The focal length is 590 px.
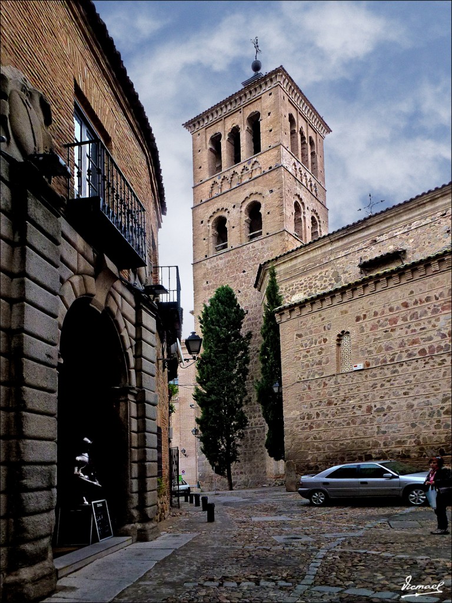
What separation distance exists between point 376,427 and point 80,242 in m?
12.3

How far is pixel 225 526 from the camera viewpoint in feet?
38.4

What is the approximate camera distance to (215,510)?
15.7 meters

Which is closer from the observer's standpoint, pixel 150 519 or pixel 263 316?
pixel 150 519

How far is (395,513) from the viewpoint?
13016mm

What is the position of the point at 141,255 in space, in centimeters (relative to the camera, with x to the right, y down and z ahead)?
(-138, -74, 962)

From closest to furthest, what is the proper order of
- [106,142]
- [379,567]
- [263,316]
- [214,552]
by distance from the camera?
[379,567] → [214,552] → [106,142] → [263,316]

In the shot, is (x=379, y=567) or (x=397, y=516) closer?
(x=379, y=567)

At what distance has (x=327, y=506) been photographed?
611 inches

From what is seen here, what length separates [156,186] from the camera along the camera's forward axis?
14.5 m

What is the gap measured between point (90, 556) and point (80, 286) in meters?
3.40

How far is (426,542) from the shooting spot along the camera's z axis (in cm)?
861

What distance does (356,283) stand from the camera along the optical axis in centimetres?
1867

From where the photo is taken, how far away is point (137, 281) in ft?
34.6

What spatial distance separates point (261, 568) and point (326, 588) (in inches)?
50.6

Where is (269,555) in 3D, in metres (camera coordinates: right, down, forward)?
(0.59, 3.41, 7.96)

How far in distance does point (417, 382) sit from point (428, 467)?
2.30 m

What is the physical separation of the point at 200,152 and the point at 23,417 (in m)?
35.6

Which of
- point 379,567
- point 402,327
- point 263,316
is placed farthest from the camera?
point 263,316

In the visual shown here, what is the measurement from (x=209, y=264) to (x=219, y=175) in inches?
243

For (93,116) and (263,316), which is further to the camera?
(263,316)

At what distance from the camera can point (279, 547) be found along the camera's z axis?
28.3 feet

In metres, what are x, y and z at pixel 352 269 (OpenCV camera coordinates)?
(5.25, -1.33, 24.42)
